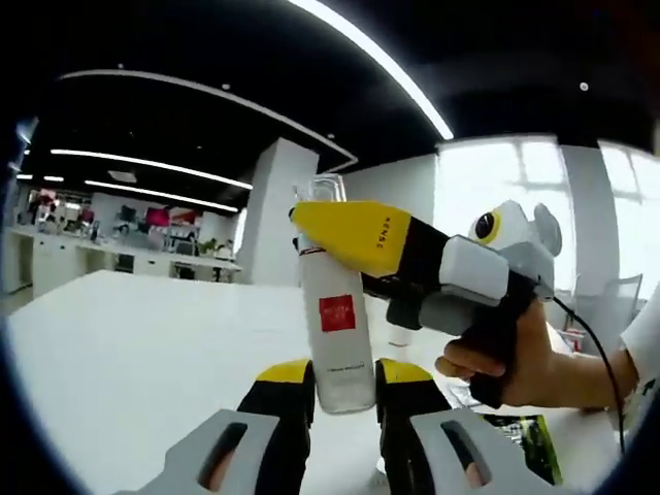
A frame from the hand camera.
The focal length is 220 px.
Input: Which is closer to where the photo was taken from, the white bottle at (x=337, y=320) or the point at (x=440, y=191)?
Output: Closer: the white bottle at (x=337, y=320)
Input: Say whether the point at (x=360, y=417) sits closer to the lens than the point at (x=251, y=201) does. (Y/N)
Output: Y
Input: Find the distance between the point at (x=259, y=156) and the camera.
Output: The camera is 330 cm from the point at (x=259, y=156).
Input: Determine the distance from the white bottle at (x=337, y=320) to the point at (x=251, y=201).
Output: Around 333 cm, point to point.
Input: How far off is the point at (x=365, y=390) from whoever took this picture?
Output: It's 9 cm away.
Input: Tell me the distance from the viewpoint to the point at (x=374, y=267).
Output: 8 cm.
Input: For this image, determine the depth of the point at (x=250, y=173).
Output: 387 cm from the camera.
